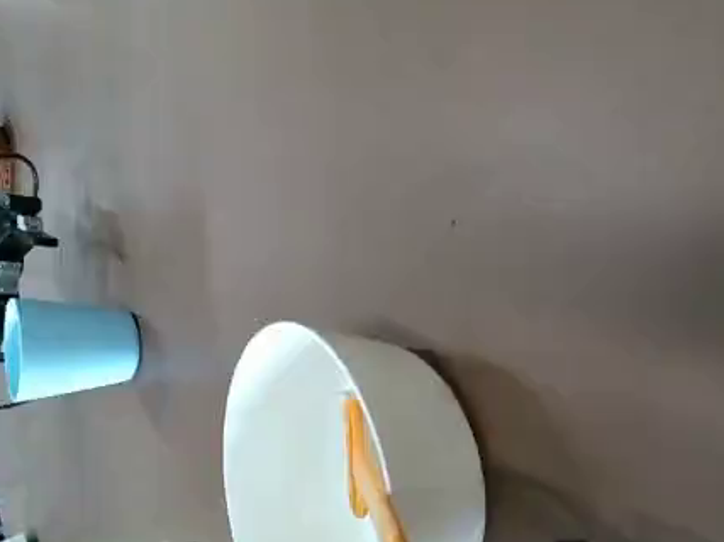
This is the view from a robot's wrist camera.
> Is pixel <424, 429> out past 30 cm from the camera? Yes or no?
no
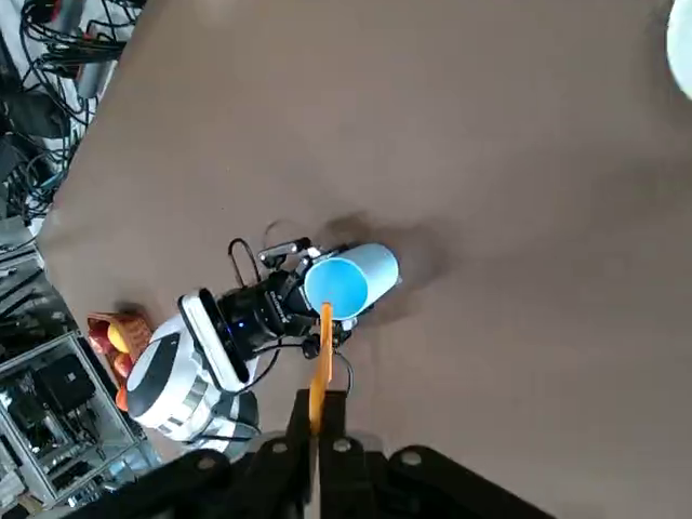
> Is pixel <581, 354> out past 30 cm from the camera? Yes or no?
yes
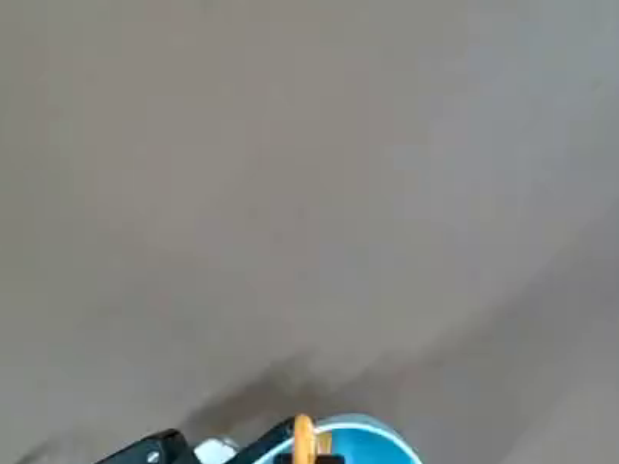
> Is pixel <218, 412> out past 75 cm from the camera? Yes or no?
no
